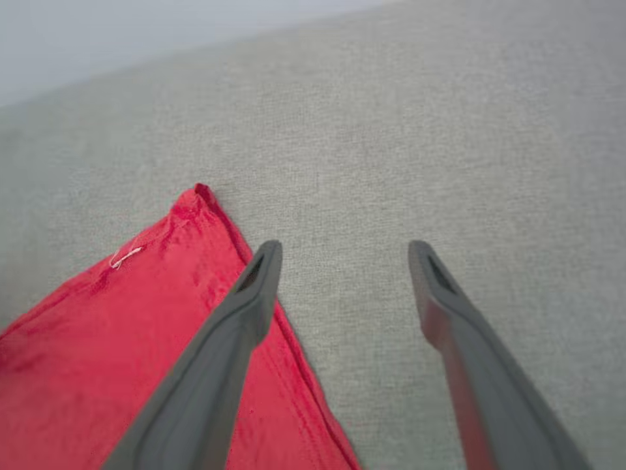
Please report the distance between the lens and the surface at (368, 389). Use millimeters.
171 millimeters
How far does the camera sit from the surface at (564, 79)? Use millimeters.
223 millimeters
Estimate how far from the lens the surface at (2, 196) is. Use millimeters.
330 millimeters
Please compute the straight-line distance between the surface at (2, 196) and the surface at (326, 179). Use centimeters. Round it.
34 centimeters
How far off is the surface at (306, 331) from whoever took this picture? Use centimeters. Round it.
19 centimeters
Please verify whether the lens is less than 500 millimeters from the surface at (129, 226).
yes
